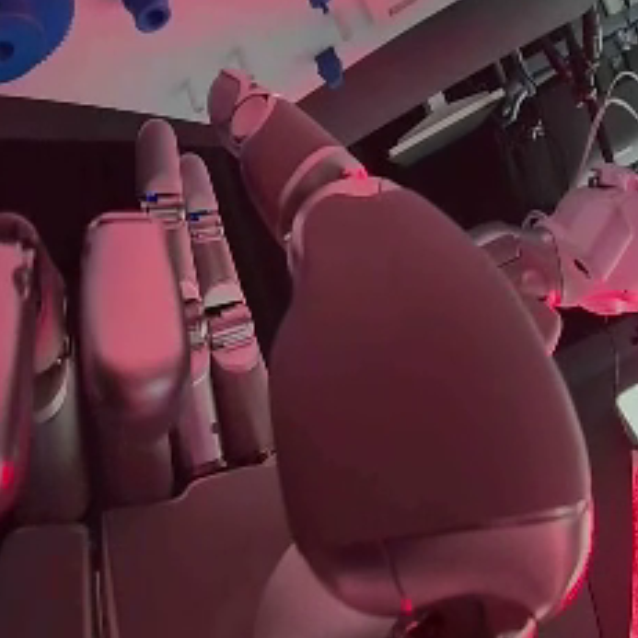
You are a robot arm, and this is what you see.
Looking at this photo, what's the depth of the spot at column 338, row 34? 264 millimeters
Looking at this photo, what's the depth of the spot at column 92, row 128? 226 millimeters
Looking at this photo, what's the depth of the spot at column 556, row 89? 1210 millimeters
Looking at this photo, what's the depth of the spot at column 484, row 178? 2371 millimeters
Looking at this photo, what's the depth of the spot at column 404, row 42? 341 millimeters
